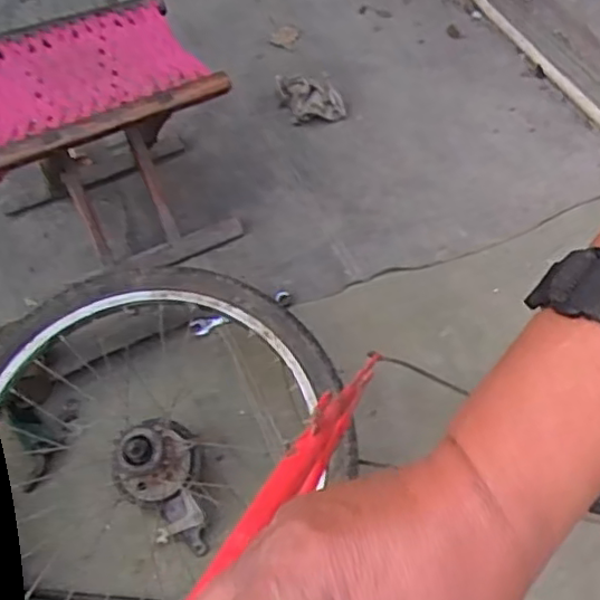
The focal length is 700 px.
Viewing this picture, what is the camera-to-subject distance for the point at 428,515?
0.235 metres

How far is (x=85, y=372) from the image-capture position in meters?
0.920

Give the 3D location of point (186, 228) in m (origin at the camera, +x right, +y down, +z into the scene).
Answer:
(-0.179, -0.112, 1.106)

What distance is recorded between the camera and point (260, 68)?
1362mm

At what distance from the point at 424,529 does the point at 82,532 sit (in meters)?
0.696

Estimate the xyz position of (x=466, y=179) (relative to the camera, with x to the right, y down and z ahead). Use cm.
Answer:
(28.5, -20.7, 120.5)

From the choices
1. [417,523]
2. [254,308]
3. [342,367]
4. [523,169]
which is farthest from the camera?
[523,169]

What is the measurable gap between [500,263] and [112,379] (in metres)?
0.601

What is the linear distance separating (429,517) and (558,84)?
1.245 m

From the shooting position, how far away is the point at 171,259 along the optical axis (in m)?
1.082

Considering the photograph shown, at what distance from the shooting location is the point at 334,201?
1172 millimetres

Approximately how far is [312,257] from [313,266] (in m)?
0.018

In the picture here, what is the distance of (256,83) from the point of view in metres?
1.331

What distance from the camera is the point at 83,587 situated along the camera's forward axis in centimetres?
80.2

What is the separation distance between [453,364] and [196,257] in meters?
0.424

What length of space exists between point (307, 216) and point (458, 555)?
96.5 centimetres

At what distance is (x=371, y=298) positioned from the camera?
104.6cm

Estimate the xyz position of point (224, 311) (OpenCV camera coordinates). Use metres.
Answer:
(-0.095, 0.014, 0.884)

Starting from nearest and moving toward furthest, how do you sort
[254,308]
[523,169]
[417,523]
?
[417,523], [254,308], [523,169]

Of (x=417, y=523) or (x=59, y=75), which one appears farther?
(x=59, y=75)

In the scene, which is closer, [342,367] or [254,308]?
[254,308]

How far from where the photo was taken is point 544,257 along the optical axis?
1.074 metres
